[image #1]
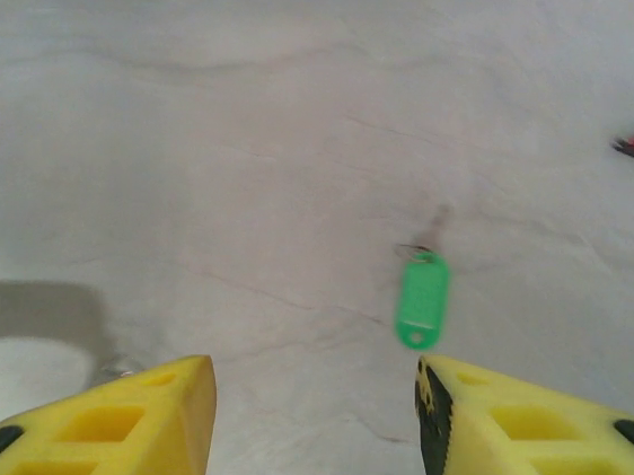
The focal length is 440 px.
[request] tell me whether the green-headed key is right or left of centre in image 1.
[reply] Right
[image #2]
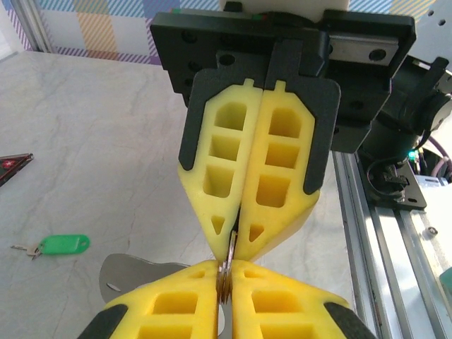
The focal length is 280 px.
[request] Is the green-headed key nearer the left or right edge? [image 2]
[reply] Left
